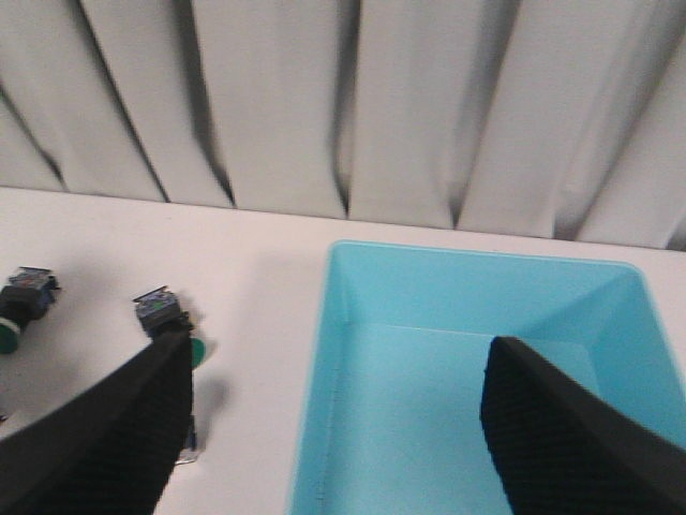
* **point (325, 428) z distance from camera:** 40.4 centimeters.
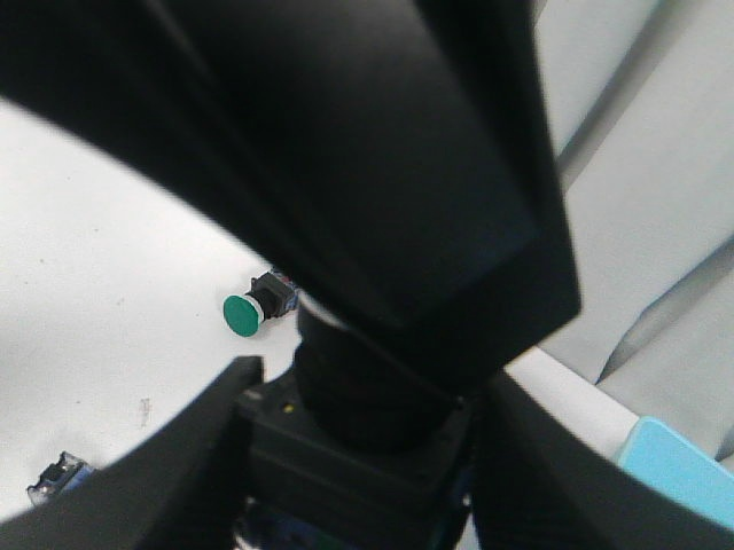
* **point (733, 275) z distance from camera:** 42.2 centimeters.
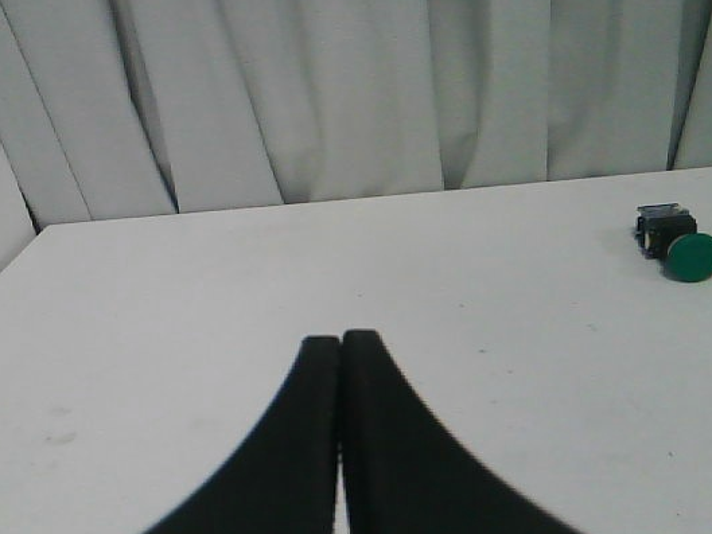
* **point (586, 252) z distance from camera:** 59.1 centimeters.
